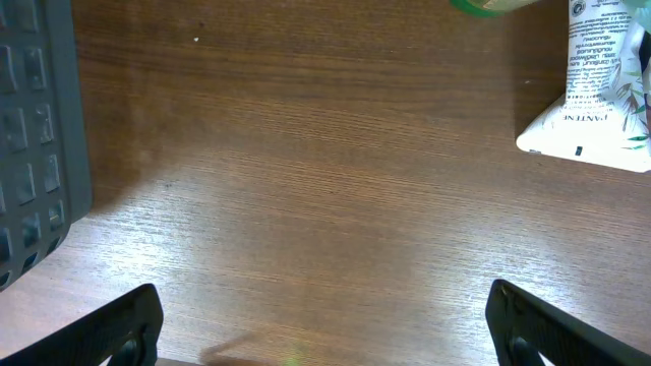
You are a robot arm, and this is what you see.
<question>Which sits in front relative to the camera, the spot at pixel <68, 281> or the white Pantene sachet located at <600, 93>?</question>
<answer>The white Pantene sachet located at <600, 93>.</answer>
<question>Which sits in front relative to the camera, the spot at pixel <574, 184> or the spot at pixel <598, 145>?</question>
<answer>The spot at pixel <598, 145>.</answer>
<question>Could you estimate how far the spot at pixel <18, 82> is from the camera? No need to be exact.</question>
<answer>20 centimetres.</answer>
<question>Is the spot at pixel <347, 170> more distant from the camera than 20 centimetres?</question>
<answer>Yep.</answer>
